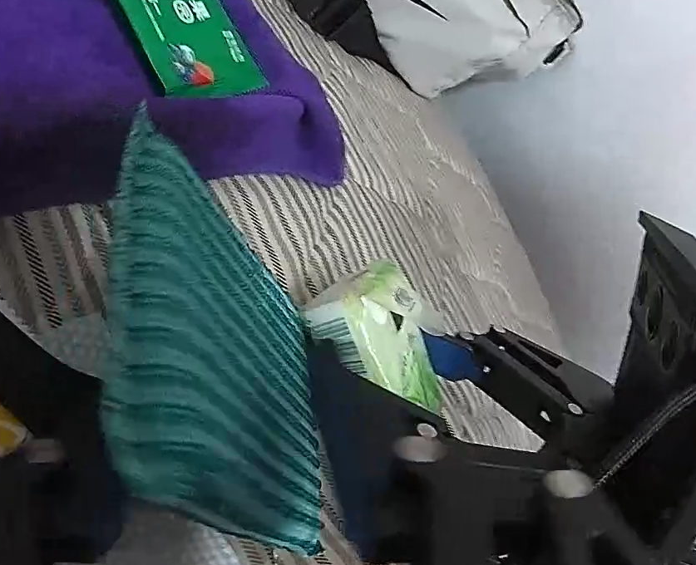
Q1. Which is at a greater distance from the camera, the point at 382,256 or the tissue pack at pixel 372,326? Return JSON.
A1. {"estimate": "point at 382,256"}

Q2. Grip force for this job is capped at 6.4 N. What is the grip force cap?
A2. 6.4 N

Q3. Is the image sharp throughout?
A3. No, it looks soft, with blur on the nearby gripper parts.

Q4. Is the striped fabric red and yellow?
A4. No, it's beige with dark stripes.

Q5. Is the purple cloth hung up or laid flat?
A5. Laid flat

